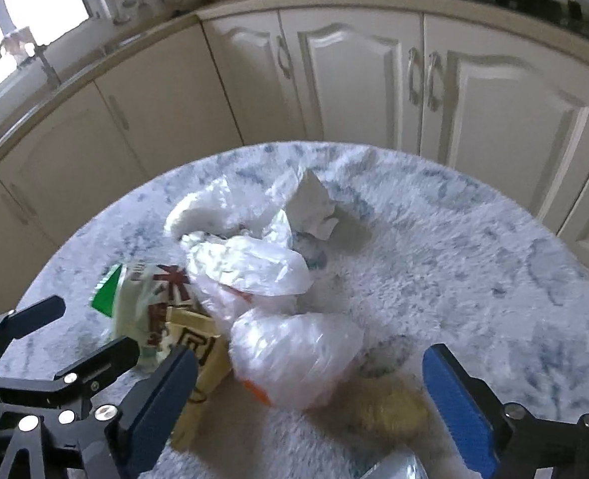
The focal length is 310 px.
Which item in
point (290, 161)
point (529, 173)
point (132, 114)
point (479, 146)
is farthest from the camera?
point (132, 114)

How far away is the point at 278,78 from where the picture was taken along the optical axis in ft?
2.756

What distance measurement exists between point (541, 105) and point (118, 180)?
1.168m

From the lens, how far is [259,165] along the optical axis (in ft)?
0.839

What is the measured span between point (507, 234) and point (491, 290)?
0.046 m

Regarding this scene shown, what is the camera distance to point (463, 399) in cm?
7.1

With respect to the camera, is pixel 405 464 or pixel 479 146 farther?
pixel 479 146

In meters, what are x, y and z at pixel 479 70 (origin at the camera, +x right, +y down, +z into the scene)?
(0.336, -0.322, 0.435)

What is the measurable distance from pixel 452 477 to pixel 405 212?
0.518 feet

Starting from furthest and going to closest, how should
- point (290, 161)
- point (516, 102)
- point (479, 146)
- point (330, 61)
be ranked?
1. point (330, 61)
2. point (479, 146)
3. point (516, 102)
4. point (290, 161)

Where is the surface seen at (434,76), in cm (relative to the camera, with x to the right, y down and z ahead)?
(27.6, -33.5, 51.8)

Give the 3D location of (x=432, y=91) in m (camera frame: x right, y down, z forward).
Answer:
(0.282, -0.314, 0.546)

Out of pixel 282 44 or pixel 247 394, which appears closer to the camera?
pixel 247 394

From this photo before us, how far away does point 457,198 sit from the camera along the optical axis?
0.190 m

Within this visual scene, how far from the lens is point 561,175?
17.09 inches

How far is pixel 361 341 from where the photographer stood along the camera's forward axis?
4.88 inches

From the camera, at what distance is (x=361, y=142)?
816 millimetres

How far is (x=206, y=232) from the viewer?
0.189 m

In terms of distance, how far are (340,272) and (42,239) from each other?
3.430 ft

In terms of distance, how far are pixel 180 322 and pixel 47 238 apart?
39.32 inches

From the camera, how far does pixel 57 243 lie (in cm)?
82.1

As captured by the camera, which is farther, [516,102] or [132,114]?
[132,114]

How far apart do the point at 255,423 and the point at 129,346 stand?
75 mm
